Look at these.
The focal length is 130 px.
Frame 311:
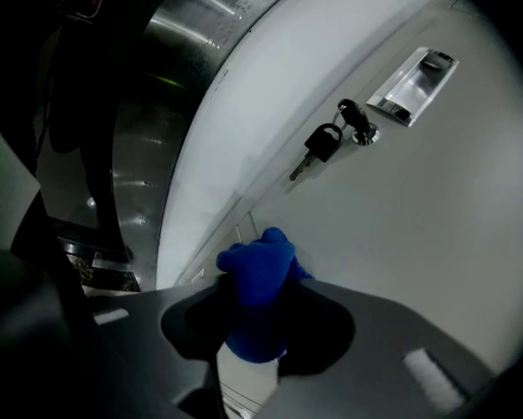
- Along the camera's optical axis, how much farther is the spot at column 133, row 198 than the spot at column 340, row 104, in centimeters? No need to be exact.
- Estimated 8 cm.
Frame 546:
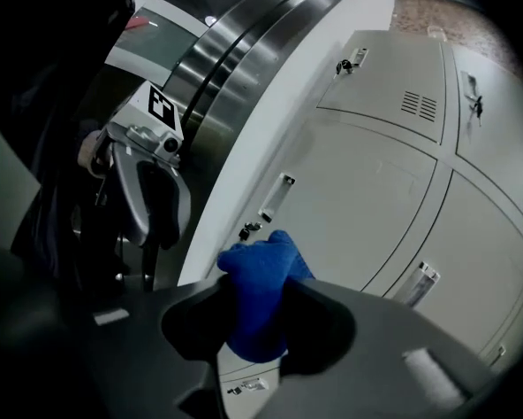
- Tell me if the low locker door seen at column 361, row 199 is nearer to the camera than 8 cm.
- No
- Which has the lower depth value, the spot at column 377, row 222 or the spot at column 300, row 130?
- The spot at column 377, row 222, by the look of it.
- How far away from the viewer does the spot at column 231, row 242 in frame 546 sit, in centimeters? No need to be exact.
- Looks like 35 cm.
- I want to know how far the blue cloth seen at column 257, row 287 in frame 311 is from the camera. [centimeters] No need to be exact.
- Maybe 8 cm.
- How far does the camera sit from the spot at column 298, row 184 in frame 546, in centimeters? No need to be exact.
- Estimated at 26 cm.
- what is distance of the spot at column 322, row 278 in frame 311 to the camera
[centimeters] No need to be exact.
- The camera is 9 cm from the spot at column 322, row 278 in frame 311.
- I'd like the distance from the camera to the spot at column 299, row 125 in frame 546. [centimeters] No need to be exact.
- Close to 27 cm.
